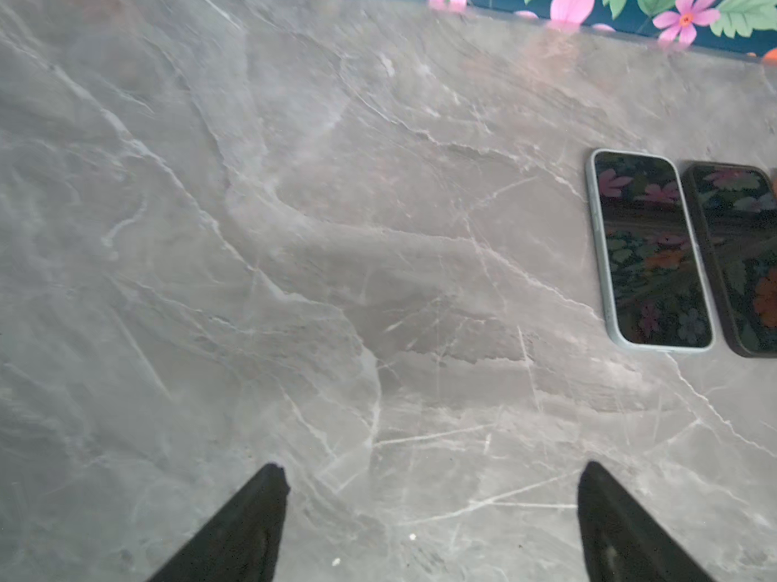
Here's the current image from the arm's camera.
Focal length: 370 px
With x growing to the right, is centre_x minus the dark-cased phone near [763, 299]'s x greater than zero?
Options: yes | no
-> no
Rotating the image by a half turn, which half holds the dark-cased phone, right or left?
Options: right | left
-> left
